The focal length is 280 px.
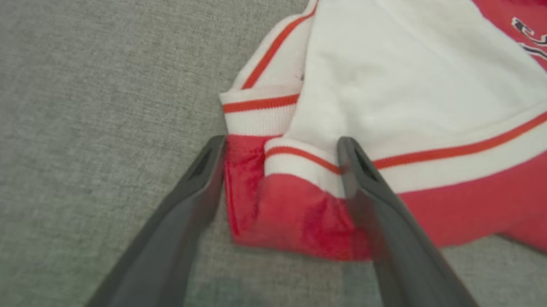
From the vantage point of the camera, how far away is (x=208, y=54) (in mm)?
109

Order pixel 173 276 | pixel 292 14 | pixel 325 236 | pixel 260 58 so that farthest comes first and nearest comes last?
pixel 292 14 → pixel 260 58 → pixel 325 236 → pixel 173 276

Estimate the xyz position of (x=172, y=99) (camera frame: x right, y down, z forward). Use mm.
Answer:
(-37, -20, 98)

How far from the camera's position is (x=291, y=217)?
3.28 inches

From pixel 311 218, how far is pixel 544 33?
0.210 meters

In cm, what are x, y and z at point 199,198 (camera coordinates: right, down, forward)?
(-2.0, 1.2, 7.6)

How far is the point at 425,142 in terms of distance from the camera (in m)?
0.101

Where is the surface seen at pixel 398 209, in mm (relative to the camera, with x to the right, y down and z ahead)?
(33, 15, 74)

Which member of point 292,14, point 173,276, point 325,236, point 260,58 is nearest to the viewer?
point 173,276

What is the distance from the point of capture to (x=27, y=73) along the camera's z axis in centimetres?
9.1

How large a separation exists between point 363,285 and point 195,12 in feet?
0.414

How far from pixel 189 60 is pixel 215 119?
0.029 metres

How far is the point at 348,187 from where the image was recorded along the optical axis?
3.51 inches

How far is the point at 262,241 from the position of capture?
0.084 m

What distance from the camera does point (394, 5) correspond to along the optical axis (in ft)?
0.415

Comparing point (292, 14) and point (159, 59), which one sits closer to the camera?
point (159, 59)

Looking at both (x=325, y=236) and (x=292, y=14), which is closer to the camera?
(x=325, y=236)

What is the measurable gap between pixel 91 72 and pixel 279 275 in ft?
0.311

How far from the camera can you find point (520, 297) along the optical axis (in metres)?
0.100

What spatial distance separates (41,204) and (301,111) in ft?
0.278

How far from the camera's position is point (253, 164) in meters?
0.096

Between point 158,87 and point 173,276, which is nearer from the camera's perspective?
point 173,276
